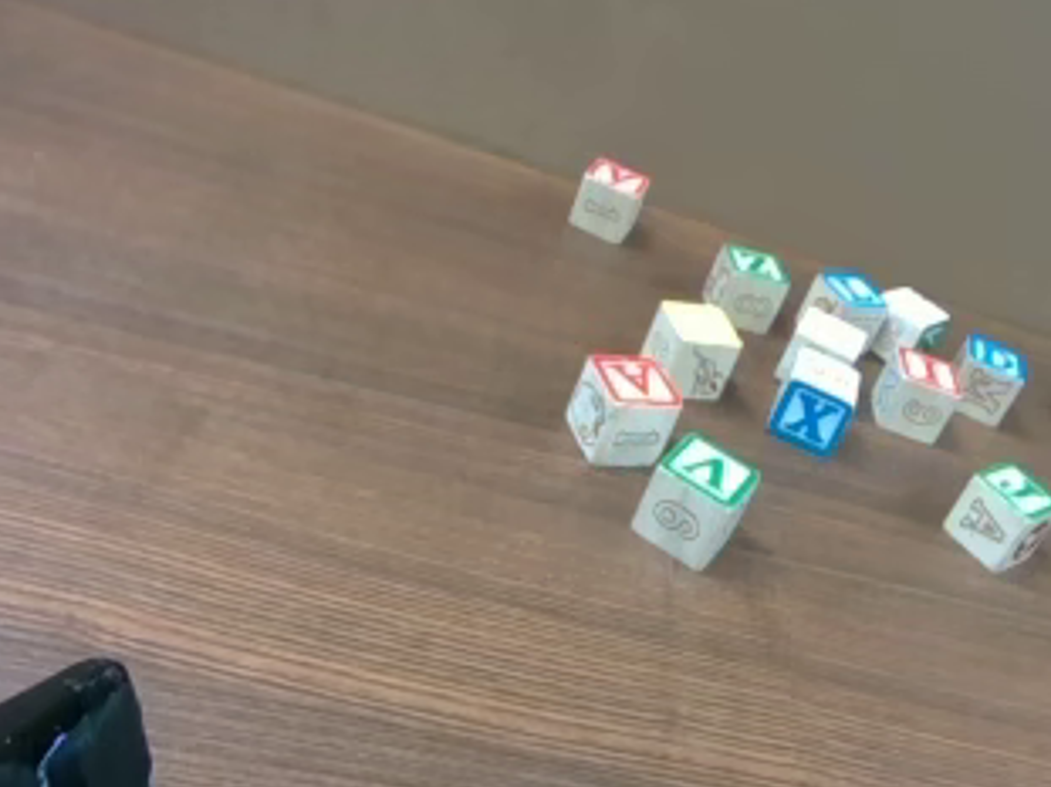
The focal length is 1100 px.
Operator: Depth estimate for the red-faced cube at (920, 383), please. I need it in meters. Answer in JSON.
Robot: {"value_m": 0.500}
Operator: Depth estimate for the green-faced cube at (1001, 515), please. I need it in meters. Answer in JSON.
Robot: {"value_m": 0.442}
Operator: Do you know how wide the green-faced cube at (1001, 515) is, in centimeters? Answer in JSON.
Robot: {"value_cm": 3.7}
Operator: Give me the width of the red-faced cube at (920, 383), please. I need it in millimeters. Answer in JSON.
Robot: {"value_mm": 38}
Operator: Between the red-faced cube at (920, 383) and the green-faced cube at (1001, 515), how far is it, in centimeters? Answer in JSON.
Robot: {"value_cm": 7.9}
